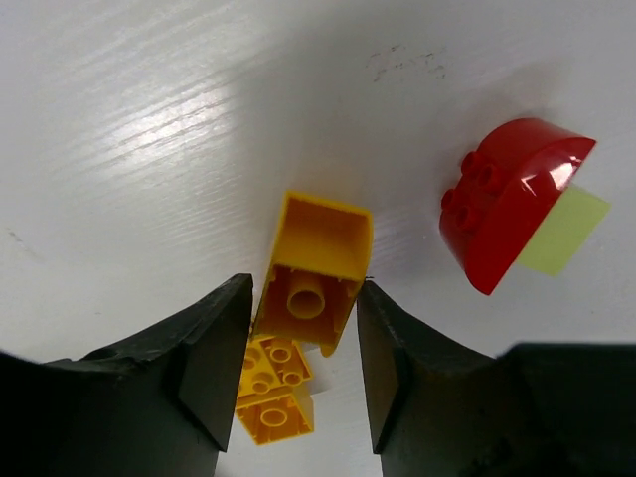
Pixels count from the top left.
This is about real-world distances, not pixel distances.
> Please estimate how far point (390,440) lies from point (451,32). No need to be exact.
Going straight from point (390,440) to point (451,32) covers 0.13 metres.
> Please estimate how far point (289,129) lies from point (186,358). No need to be exact.
Going straight from point (289,129) to point (186,358) covers 0.10 metres.
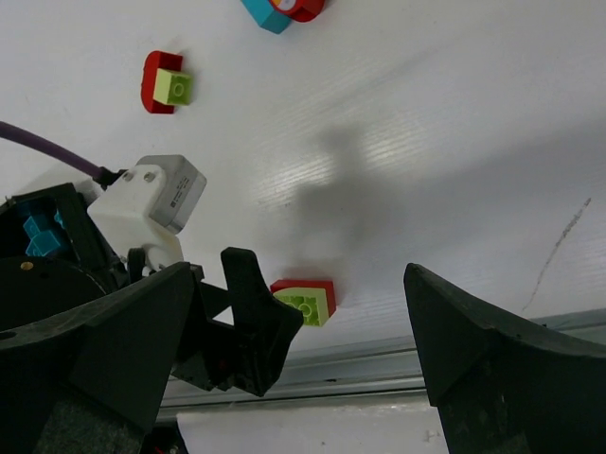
> Please estimate how far point (522,173) lies from point (434,344). No need to be exact.
Going straight from point (522,173) to point (434,344) covers 0.22 metres.
> Please estimate how far point (325,162) lies from point (400,32). No need to be exact.
Going straight from point (325,162) to point (400,32) covers 0.12 metres.
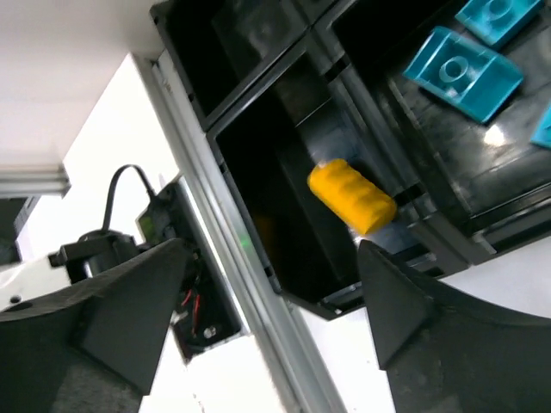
> Please estimate how far point (122,74) lies from point (250,379). No need to be exact.
Going straight from point (122,74) to point (250,379) covers 0.43 metres.
> Please estimate how far point (83,181) lies from point (462,177). No need to be exact.
Going straight from point (83,181) to point (462,177) covers 0.57 metres.
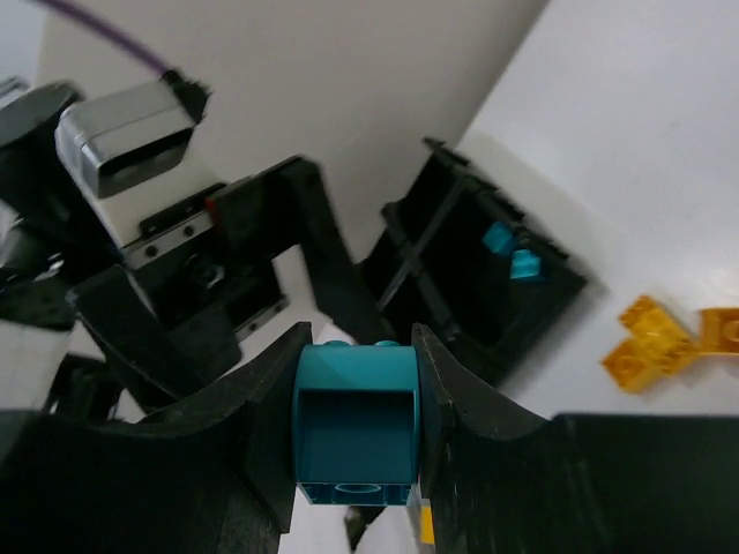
> Please estimate how far point (631,236) lies from point (109,206). No need to be exact.
Going straight from point (631,236) to point (109,206) covers 0.41 metres.
> Please estimate how far point (161,269) lies from point (569,104). No need to be exact.
Going straight from point (161,269) to point (569,104) covers 0.48 metres.
